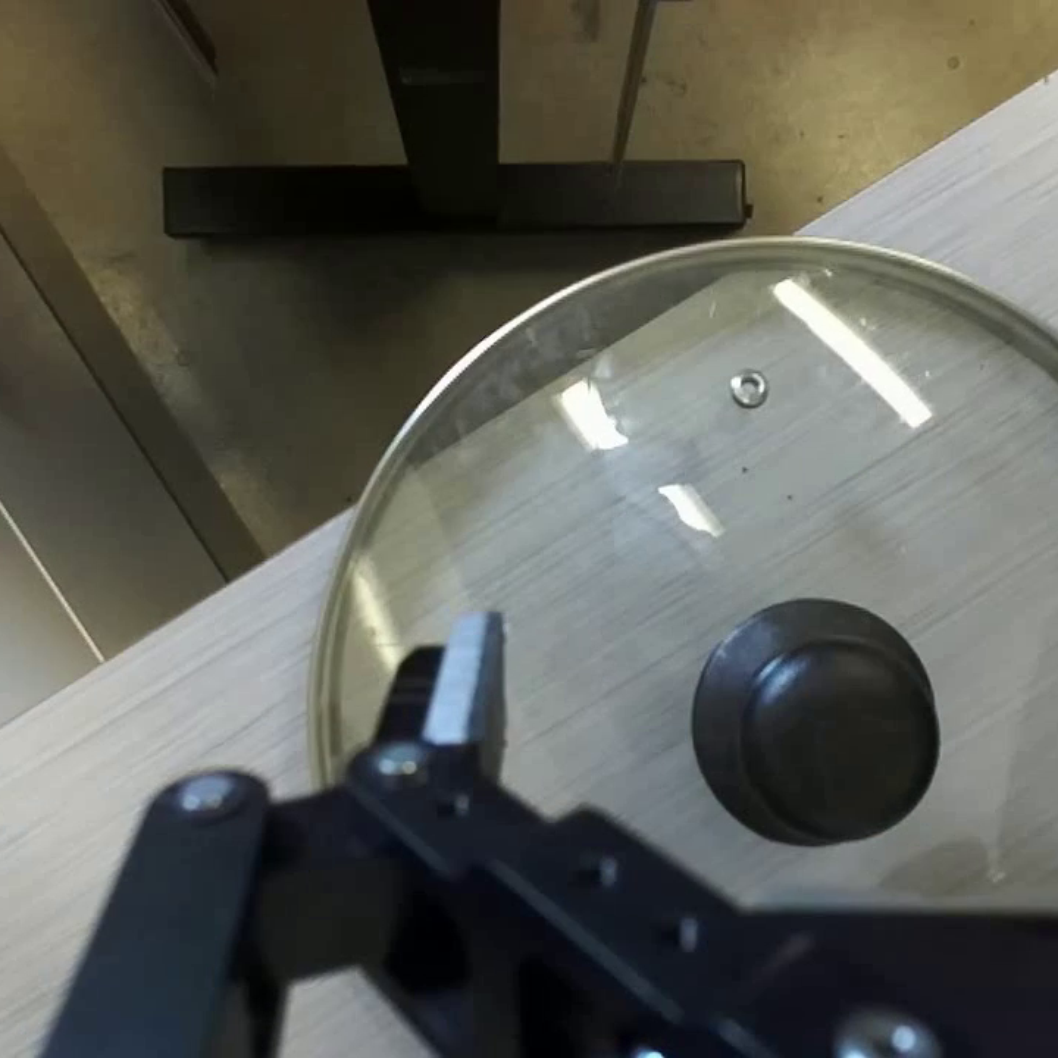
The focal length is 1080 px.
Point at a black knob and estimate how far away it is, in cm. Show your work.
Location: (839, 736)
Edge pixels: (793, 600), (833, 843)
Apparent size = √((833 − 793)² + (843 − 600)²) = 246 px
True size ≈ 5.7 cm
Depth = focal length × true size ÷ apparent size = 1080 × 5.7 ÷ 246 = 25.0 cm
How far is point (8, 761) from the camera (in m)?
0.291
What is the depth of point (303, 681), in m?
0.292
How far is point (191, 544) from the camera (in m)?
1.101
